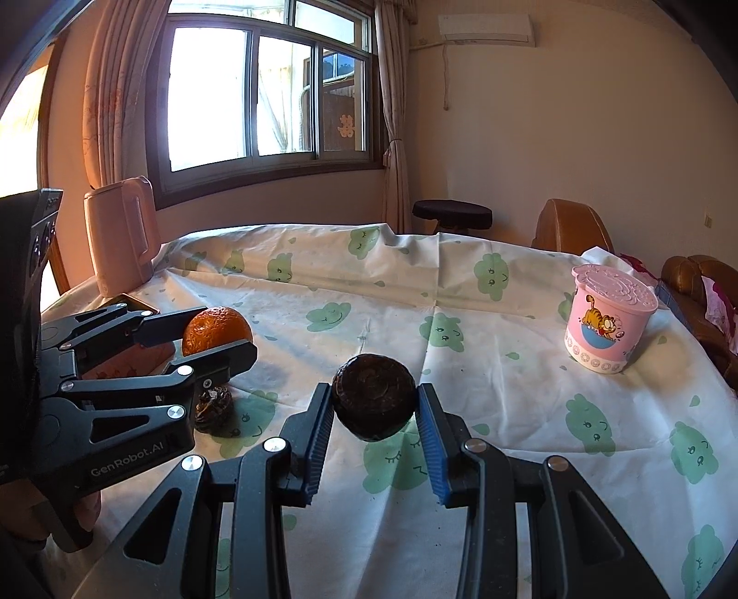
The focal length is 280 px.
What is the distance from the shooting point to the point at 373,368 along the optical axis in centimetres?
11.6

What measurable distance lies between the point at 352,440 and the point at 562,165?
242.6 cm

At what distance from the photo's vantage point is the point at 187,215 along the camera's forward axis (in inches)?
41.34

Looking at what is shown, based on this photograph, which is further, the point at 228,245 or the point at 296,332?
the point at 228,245

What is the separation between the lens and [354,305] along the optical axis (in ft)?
1.087

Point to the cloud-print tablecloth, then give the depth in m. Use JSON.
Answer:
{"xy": [461, 286], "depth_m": 0.325}

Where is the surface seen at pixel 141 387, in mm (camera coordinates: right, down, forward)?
(-94, 29, 84)

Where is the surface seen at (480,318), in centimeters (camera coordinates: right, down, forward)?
(12.2, 0.1, 30.1)

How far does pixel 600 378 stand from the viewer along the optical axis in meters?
0.207

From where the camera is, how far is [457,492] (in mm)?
63

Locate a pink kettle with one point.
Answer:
(122,233)

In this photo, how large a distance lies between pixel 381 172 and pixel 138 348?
2328 mm

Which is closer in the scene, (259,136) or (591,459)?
(591,459)

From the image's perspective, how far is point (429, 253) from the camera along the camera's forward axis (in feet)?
1.151

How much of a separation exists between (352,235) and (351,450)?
0.301 meters

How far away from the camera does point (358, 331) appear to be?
0.931 ft

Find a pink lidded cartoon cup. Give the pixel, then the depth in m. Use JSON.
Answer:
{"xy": [609, 320], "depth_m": 0.189}

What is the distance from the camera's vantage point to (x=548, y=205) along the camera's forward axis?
49.71 inches

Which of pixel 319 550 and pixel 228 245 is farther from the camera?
pixel 228 245

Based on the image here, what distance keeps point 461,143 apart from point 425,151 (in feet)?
1.143

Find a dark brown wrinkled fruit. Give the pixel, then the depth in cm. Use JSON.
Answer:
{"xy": [375, 396], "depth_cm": 11.0}
